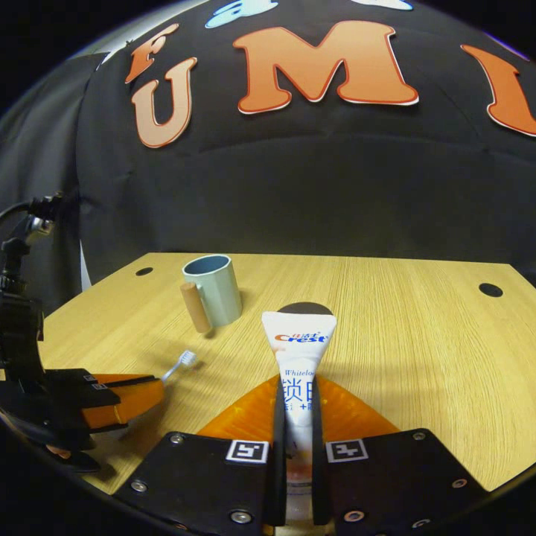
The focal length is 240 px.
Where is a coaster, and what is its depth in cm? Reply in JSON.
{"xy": [304, 307], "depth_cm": 37.9}
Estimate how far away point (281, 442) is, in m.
0.07
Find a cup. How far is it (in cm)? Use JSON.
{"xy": [214, 289], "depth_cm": 32.0}
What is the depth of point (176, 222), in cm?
62.3
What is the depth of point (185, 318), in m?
0.37
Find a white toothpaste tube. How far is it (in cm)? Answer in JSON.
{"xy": [299, 357], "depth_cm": 14.4}
